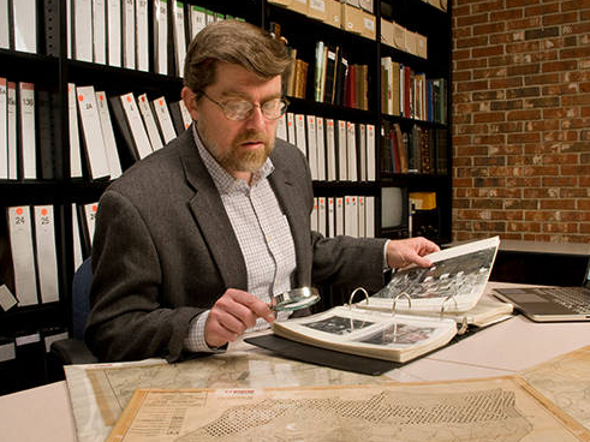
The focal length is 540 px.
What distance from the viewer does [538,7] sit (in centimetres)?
339

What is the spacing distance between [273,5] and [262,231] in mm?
1417

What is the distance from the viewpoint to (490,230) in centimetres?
363

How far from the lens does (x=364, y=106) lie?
3.06m

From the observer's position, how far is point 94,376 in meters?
0.88

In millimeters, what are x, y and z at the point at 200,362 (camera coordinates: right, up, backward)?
(-167, -250, -945)

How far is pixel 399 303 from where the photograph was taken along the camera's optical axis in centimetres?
123

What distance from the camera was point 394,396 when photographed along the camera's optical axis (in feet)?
2.39

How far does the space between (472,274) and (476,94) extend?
2.79 meters

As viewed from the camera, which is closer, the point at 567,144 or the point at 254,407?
the point at 254,407

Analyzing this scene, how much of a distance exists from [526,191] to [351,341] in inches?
114

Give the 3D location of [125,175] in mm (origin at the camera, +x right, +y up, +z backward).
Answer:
(-388, 103, -1245)

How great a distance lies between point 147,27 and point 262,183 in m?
0.89

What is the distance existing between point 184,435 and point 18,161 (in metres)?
1.40

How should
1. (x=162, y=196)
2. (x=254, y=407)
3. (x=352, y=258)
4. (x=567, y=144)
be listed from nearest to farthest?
(x=254, y=407), (x=162, y=196), (x=352, y=258), (x=567, y=144)

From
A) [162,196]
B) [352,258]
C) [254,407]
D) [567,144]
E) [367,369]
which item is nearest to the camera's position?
[254,407]

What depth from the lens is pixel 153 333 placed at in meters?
1.00

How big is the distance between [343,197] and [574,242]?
5.10 ft

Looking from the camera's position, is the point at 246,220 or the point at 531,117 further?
the point at 531,117

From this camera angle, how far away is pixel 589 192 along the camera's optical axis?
127 inches

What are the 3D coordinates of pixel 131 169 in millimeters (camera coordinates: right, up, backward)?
(-382, 119, -1270)

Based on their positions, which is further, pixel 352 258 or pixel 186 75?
pixel 352 258

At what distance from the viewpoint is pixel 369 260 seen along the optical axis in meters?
1.53
